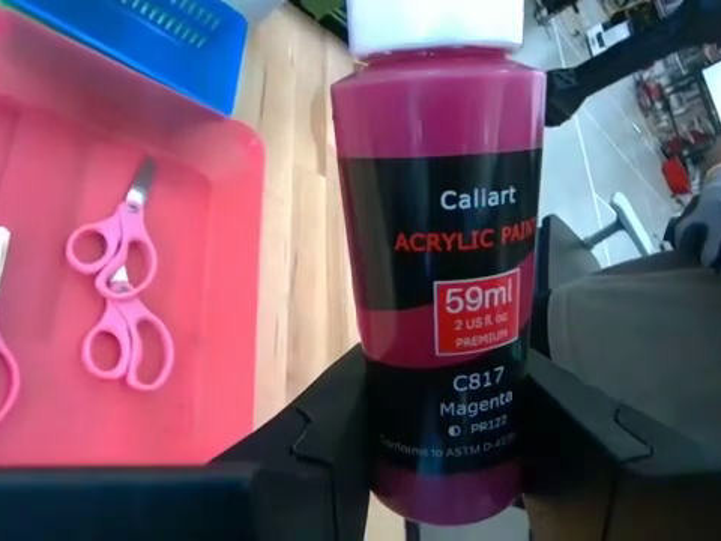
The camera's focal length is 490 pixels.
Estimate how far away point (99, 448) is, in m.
0.302
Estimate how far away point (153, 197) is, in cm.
37.9
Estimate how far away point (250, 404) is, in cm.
31.8
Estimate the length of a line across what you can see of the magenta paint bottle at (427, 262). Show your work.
Real size ≈ 2.8 cm
Edges: (352, 262), (532, 262)
Apparent size = 532 - 352 = 180 px
